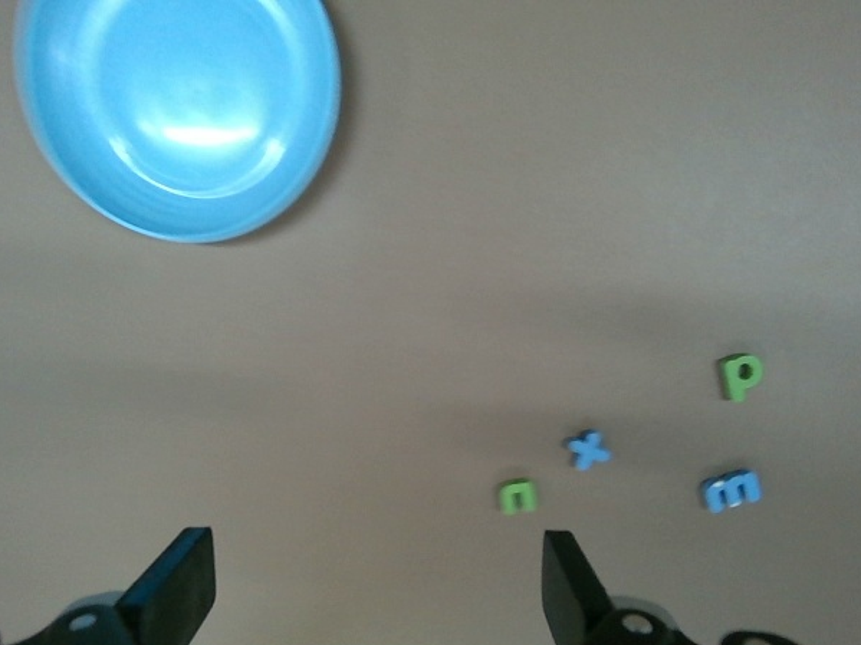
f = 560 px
TCP lateral offset to the blue plate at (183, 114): 14.1cm to the left
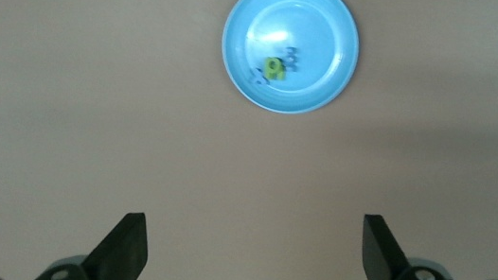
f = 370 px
TCP lateral offset to the blue plate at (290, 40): 2.9cm to the right
